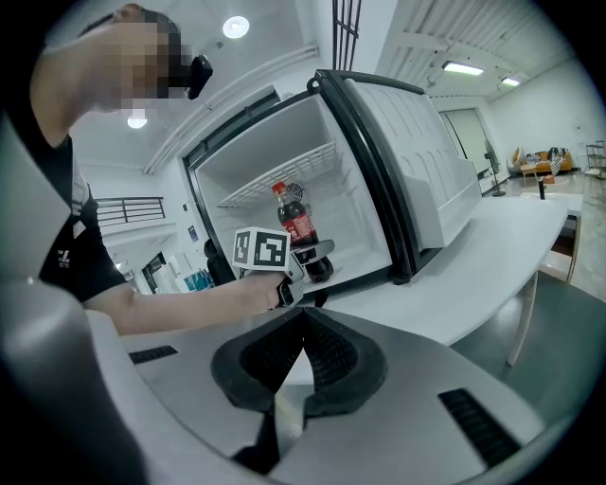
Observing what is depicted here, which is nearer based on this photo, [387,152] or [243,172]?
[387,152]

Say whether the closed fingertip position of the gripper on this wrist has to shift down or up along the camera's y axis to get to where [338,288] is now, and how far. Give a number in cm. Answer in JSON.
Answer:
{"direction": "down", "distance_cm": 6.5}

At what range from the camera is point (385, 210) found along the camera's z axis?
0.24 meters

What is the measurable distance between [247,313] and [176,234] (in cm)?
537.2

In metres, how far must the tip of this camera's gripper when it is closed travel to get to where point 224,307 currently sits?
0.15

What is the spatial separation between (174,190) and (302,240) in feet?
17.77

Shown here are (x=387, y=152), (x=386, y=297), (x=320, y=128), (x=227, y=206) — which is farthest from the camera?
(x=227, y=206)

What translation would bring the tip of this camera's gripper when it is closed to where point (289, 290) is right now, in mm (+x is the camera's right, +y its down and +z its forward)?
(-20, 46, 158)

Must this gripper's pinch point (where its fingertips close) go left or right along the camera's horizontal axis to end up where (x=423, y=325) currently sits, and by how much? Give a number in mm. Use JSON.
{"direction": "right", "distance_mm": 196}

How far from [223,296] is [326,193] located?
0.42m

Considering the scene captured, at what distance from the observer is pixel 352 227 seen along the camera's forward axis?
0.47 metres

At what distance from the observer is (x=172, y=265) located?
3647 millimetres

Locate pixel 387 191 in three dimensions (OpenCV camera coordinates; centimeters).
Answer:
(14.7, -8.2, 22.3)

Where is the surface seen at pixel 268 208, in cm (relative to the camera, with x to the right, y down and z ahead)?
(-13.0, -11.1, 51.8)

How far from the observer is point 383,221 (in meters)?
0.27

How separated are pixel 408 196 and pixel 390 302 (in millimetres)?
208

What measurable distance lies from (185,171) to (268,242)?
5.50 metres

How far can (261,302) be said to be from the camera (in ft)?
0.76

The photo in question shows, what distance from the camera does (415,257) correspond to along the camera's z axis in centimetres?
23.2

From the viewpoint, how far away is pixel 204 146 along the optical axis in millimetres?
3472

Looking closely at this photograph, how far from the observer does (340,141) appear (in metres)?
0.27

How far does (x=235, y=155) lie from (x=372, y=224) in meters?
0.41

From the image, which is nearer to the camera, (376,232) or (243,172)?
(376,232)

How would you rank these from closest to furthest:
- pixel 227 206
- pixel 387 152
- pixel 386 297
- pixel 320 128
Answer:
1. pixel 387 152
2. pixel 386 297
3. pixel 320 128
4. pixel 227 206

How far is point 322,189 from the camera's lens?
479 millimetres

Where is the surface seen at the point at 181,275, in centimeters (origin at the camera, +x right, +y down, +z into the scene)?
(-366.2, 109.5, 345.9)

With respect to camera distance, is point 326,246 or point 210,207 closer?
point 326,246
